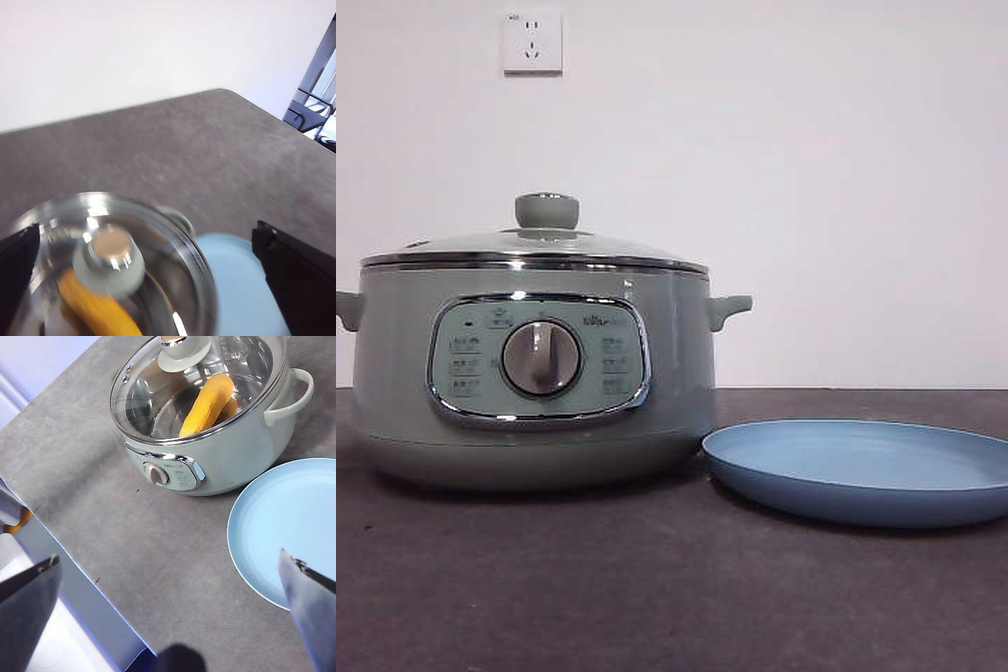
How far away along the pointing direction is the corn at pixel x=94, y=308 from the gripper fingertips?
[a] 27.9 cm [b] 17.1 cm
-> [b]
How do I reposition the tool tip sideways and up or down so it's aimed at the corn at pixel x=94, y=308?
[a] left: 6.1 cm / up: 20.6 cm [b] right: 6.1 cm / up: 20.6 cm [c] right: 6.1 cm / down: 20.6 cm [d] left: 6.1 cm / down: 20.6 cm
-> [d]
